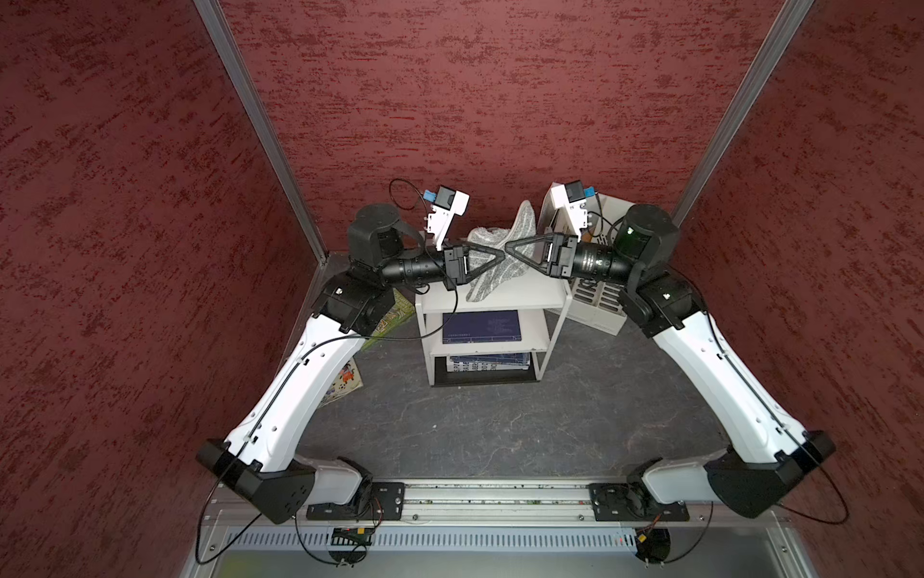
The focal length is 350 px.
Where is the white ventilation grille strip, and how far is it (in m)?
(390, 539), 0.715 m
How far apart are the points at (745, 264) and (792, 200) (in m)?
0.179
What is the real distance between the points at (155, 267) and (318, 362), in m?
0.443
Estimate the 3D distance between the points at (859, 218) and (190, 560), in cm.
141.2
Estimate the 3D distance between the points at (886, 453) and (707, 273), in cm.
54.4
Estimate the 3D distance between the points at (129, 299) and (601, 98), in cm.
104.3
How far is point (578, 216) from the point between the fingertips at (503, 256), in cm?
13.1
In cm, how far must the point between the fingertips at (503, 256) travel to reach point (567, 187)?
14.2
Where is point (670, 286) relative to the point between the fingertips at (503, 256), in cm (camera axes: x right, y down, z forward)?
22.2, 4.7, -7.8
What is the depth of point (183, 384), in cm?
67.4
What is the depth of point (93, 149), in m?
0.513
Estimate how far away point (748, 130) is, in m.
0.858
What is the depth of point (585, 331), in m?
1.042
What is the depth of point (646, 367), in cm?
96.5
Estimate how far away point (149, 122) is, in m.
0.606
